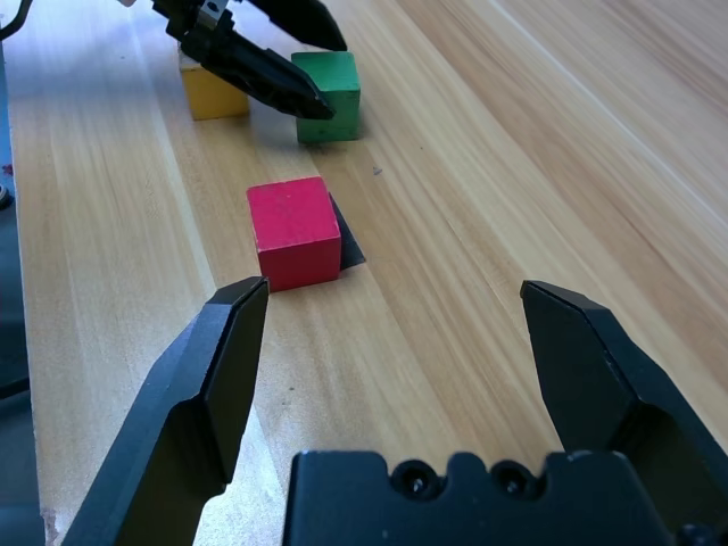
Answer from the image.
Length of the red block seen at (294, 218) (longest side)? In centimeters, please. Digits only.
5.3
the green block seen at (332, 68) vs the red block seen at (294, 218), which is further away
green block
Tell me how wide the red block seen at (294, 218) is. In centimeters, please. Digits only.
3.8
